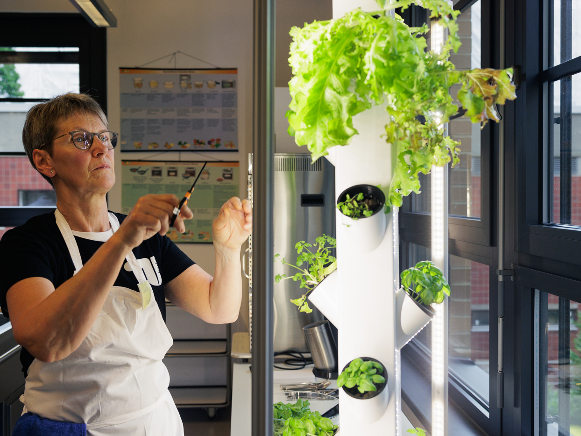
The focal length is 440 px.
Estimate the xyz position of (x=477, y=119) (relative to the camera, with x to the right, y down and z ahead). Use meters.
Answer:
(0.27, -0.14, 0.65)

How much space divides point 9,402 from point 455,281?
211cm

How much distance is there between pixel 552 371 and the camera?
4.52 ft

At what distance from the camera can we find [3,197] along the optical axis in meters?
3.18

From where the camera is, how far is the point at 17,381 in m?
2.07

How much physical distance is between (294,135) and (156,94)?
2.75m

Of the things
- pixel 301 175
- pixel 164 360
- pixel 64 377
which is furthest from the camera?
pixel 164 360

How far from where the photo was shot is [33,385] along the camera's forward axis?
1.03 meters

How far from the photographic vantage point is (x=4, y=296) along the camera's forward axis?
0.95 metres

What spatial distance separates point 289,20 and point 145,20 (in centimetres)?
104

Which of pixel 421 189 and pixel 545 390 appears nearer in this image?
pixel 545 390

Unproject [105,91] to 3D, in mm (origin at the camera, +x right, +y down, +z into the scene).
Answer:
(-1335, -913, 3219)

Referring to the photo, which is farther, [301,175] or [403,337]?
[301,175]

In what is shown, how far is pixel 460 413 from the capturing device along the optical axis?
181 centimetres

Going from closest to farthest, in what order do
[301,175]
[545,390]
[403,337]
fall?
[403,337]
[545,390]
[301,175]

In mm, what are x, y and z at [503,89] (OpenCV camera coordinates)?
(315, -190, 653)

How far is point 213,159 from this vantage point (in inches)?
130

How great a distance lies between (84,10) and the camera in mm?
2338

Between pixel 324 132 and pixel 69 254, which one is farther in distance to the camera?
pixel 69 254

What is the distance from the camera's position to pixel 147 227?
0.81m

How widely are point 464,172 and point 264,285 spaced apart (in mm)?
1550

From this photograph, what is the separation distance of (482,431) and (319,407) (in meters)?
0.63

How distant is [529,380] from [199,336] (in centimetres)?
224
